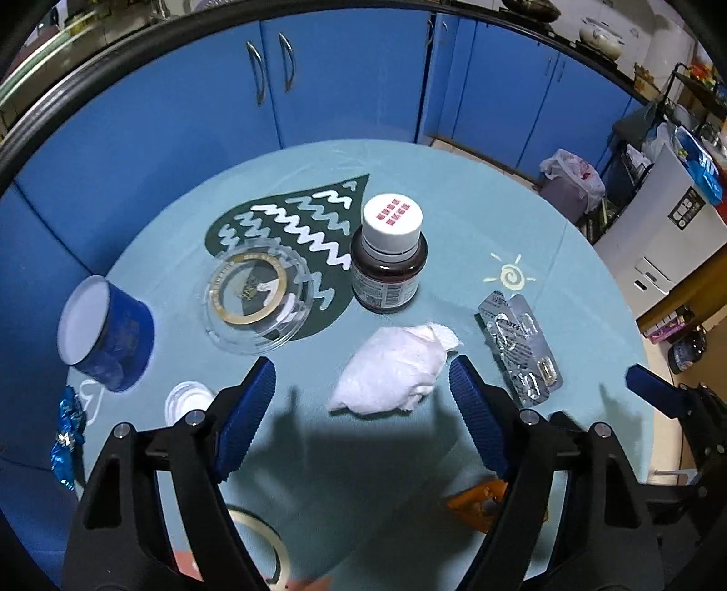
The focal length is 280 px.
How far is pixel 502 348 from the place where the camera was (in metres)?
0.160

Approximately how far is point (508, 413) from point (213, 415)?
0.093 metres

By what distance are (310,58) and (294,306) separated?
1.504ft

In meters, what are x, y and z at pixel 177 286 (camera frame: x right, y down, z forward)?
(-0.151, -0.004, 0.192)

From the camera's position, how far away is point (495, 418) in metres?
0.073

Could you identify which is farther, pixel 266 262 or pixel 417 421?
pixel 266 262

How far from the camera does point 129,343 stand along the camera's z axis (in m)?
0.140

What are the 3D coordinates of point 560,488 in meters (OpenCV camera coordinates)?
(0.133, 0.132, 0.116)

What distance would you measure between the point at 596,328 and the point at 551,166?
115.5cm

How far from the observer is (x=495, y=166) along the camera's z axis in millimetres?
1263

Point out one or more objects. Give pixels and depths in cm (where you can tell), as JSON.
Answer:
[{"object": "round teal table", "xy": [455, 218], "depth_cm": 22.9}, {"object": "blue tin", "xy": [107, 330]}, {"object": "blue foil wrapper", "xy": [66, 437]}, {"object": "small white cap", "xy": [189, 403], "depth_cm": 14.4}, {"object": "orange wrapper", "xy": [477, 498], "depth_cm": 11.4}, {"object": "crumpled white tissue", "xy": [393, 368], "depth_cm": 13.1}]

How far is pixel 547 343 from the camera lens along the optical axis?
0.170 metres

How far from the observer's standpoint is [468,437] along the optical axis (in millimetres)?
142

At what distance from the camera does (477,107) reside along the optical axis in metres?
1.071

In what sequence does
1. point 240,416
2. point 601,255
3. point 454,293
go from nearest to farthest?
point 240,416 < point 454,293 < point 601,255

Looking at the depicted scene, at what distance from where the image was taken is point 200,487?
0.144 ft

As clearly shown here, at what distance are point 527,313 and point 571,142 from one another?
1.343 metres

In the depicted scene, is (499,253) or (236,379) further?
(499,253)
